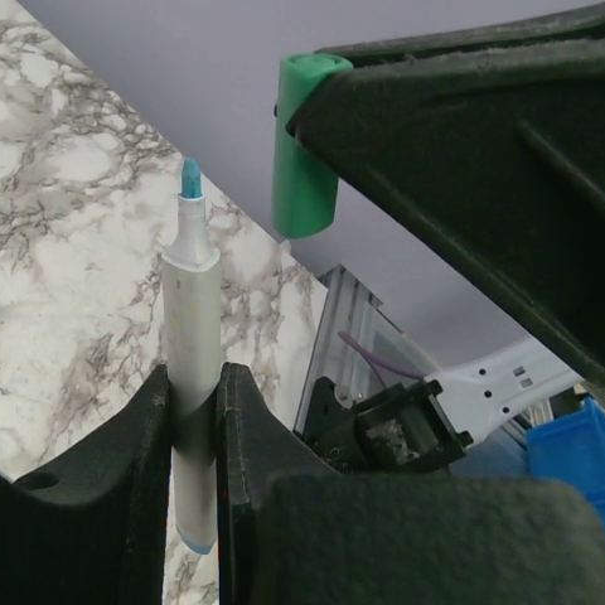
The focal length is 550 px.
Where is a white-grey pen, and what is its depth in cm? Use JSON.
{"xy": [192, 255], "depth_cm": 11.1}
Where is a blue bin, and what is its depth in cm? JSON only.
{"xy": [582, 453], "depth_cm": 77.7}
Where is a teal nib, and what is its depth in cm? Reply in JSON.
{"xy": [188, 185], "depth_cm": 10.7}
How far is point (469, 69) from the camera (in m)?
0.085
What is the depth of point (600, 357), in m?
0.106
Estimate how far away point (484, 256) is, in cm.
10.2
